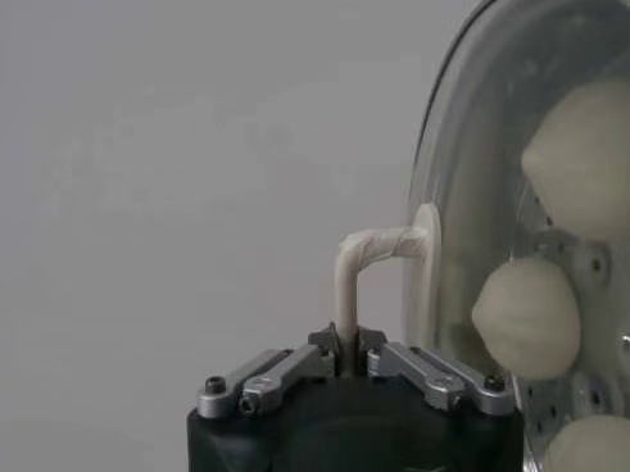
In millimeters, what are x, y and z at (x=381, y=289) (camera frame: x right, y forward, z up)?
(78, 492, -62)

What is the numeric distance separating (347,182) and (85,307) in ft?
1.073

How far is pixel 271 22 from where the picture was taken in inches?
18.27

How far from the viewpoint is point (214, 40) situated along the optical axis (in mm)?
464

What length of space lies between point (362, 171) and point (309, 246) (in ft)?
0.342

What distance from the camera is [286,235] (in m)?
0.480

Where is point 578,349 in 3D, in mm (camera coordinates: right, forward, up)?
(150, 236, -65)

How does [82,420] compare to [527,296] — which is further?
[82,420]

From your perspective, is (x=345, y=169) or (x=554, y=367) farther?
(x=345, y=169)

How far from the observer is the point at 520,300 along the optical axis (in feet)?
0.809

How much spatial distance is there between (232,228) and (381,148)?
191mm

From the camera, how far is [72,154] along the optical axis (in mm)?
467

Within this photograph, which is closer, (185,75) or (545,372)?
(545,372)

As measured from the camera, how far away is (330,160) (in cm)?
47.6

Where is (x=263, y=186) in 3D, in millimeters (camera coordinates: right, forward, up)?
(-57, 476, 55)

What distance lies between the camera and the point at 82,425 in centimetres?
48.1

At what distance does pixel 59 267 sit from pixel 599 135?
1.671ft

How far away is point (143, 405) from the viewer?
0.484 m

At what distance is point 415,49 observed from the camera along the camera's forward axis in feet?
1.540

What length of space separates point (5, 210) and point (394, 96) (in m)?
0.451

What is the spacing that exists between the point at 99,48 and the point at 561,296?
50.1 centimetres
